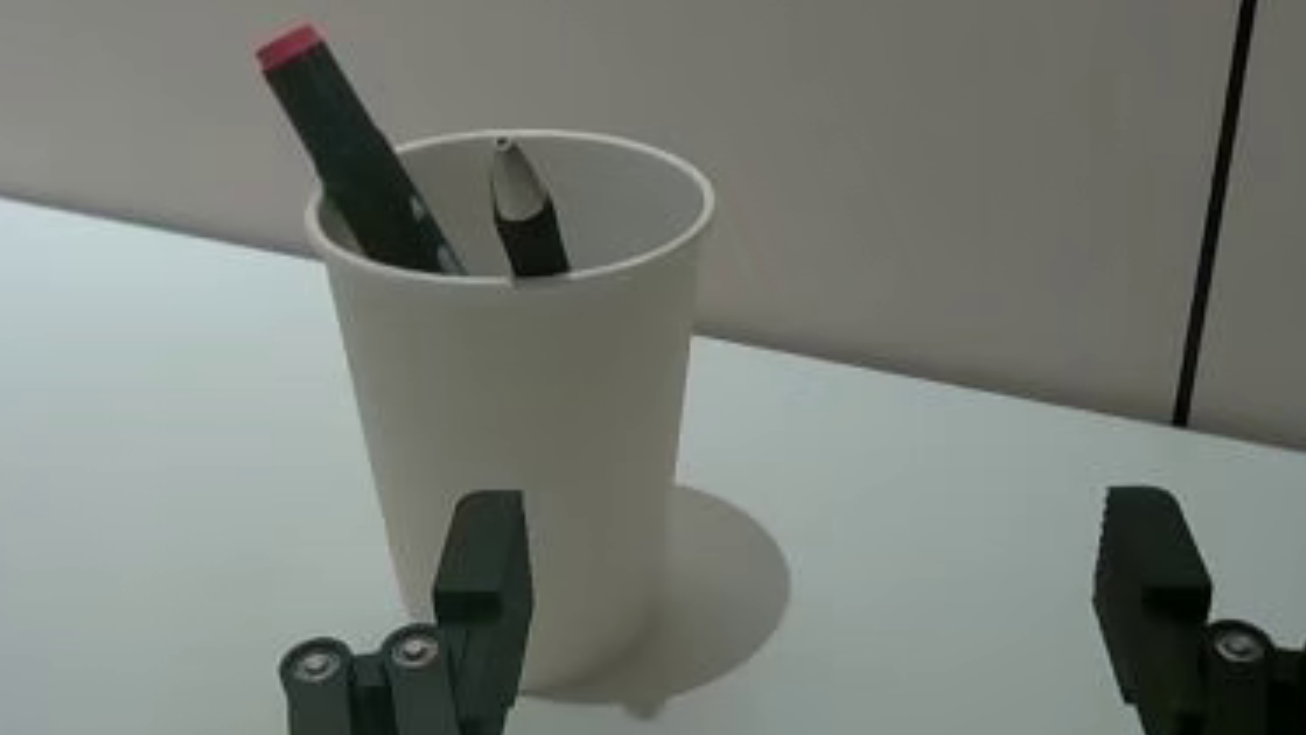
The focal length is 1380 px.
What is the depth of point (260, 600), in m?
0.353
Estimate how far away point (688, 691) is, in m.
0.326
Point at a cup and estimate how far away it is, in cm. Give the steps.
Location: (498, 379)
Edge pixels: (354, 382), (676, 426)
Size in pixels = √((676 − 354)² + (426 − 382)²) = 325 px
Real size ≈ 7.1 cm
Distance = focal length × real size ÷ size in pixels = 1380 × 7.1 ÷ 325 = 30.1 cm
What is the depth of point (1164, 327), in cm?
43.6
